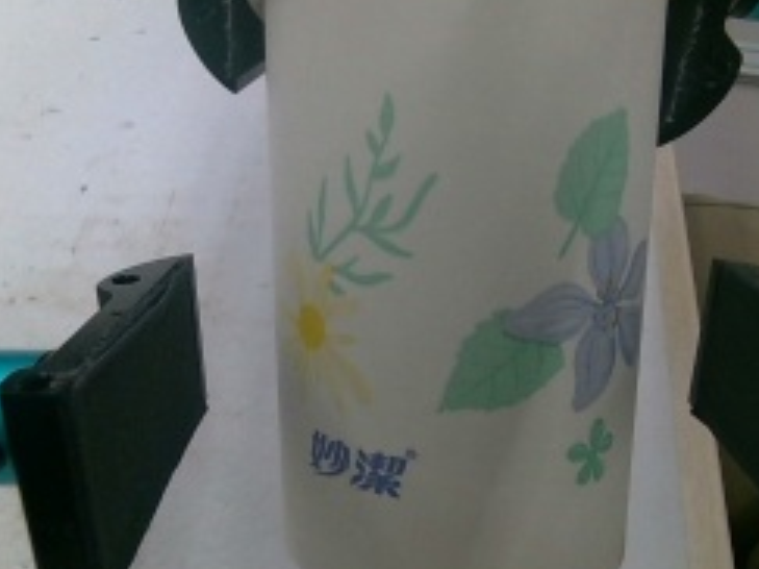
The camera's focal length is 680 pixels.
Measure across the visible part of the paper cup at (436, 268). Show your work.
True span ~ 4.5 cm
Edge pixels: (276, 268), (641, 268)
Span in pixels = 641 - 276 = 365 px
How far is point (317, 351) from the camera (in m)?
0.083
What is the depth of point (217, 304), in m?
0.212
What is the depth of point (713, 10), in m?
0.088
